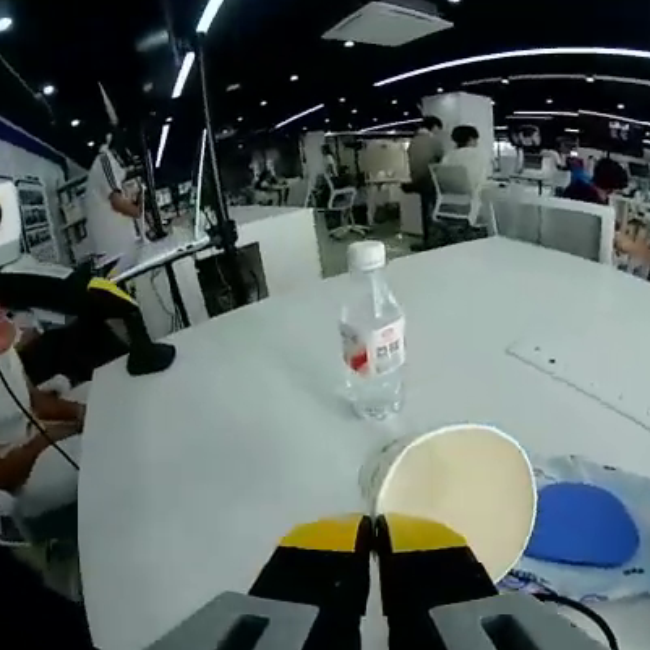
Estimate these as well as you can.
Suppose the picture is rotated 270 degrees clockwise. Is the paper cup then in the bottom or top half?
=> top
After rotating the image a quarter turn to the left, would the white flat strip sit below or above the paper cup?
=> above
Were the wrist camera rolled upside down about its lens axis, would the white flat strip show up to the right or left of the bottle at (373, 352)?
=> left
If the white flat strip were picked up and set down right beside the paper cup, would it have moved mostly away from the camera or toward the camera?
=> toward the camera
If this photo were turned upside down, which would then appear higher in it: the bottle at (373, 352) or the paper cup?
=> the paper cup
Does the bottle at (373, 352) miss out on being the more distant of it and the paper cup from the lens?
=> no
